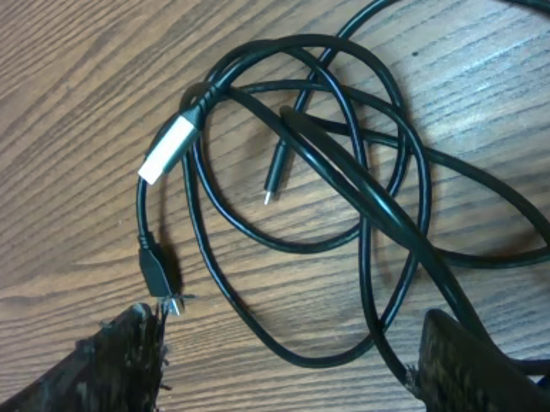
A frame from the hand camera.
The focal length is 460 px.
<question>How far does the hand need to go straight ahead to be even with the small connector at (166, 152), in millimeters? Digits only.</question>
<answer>82</answer>
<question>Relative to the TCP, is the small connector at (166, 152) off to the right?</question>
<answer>no</answer>
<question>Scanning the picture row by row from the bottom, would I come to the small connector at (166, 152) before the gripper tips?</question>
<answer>no</answer>
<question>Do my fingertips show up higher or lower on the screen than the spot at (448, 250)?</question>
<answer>lower</answer>
